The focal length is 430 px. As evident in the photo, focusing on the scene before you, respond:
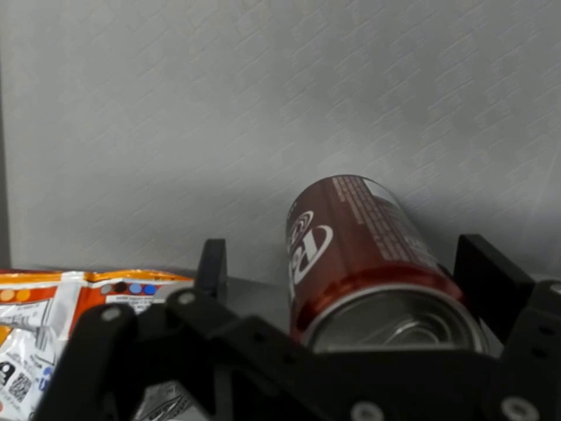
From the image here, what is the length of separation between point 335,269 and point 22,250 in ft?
0.611

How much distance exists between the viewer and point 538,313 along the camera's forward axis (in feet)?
0.324

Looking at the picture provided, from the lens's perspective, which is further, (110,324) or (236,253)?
(236,253)

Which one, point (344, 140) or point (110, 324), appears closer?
point (110, 324)

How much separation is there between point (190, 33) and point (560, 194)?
188 millimetres

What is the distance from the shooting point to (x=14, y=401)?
0.637ft

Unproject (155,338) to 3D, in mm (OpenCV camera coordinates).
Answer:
(-31, 31, 103)

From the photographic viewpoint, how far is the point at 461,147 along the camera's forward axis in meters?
0.207

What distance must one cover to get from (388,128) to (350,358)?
0.137 meters

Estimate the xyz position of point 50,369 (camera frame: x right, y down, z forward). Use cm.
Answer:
(-10.0, 6.9, 18.2)

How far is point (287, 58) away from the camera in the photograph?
193 millimetres

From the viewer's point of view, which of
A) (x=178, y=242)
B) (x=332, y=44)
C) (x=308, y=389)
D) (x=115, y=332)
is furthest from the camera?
(x=178, y=242)

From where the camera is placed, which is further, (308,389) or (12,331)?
(12,331)

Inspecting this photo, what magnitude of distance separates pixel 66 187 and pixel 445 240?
0.197 m

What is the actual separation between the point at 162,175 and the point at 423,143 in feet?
0.422

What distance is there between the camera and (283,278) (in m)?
0.233

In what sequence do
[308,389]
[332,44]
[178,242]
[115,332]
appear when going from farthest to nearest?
[178,242] > [332,44] > [115,332] > [308,389]

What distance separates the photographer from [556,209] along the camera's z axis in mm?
211

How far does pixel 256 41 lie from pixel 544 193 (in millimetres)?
156

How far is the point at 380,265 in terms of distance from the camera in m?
0.122

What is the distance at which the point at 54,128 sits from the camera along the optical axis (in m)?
0.204

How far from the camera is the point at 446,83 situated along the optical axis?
0.196 meters

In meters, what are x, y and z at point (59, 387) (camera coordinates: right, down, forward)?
(-0.042, 0.034, 0.080)
